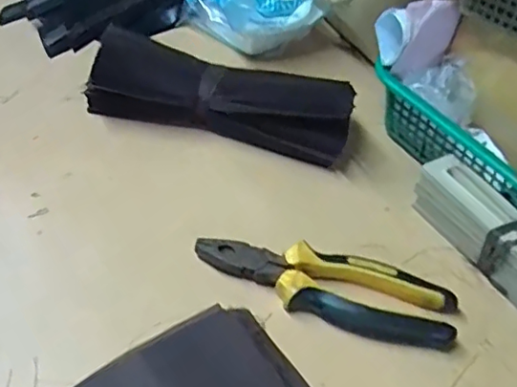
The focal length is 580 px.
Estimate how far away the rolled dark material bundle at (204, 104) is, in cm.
58.2
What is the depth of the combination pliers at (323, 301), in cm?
45.8
